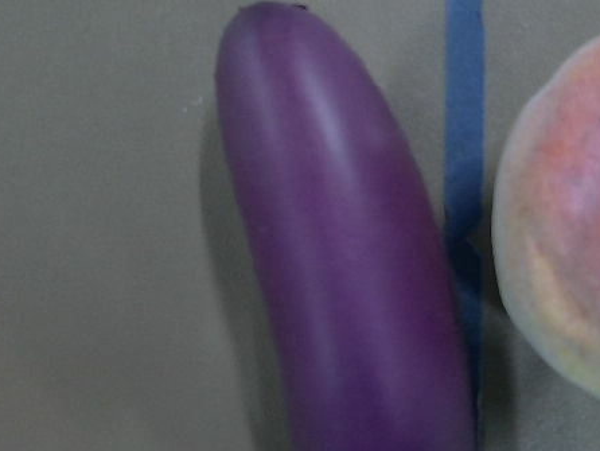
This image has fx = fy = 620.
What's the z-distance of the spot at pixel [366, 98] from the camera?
around 14.5 cm
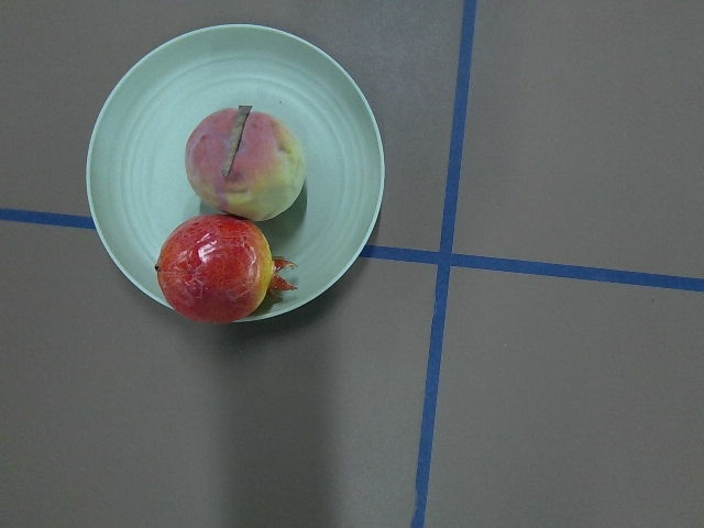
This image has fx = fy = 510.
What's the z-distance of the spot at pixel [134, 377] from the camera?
around 41.4 cm
